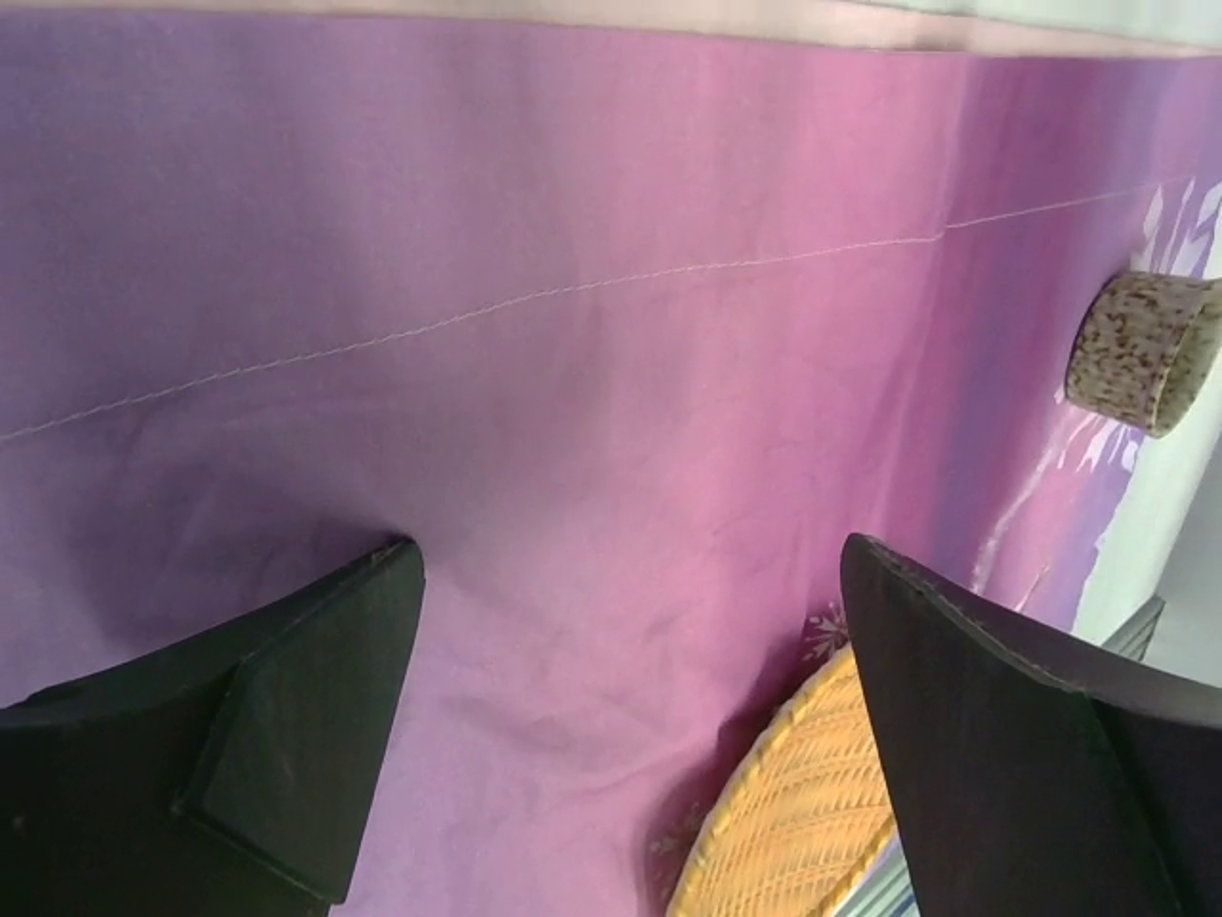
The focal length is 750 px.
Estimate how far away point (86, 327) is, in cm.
9.6
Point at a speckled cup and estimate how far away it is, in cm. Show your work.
Pixel: (1148, 342)
Edge pixels: (1117, 416), (1175, 277)
Size in pixels = √((1175 - 1117)² + (416 - 277)²) = 151 px
Real size ≈ 5.9 cm
Depth = focal length × real size / size in pixels = 750 × 5.9 / 151 = 29.3 cm
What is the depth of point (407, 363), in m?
0.127
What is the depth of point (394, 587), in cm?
13.1
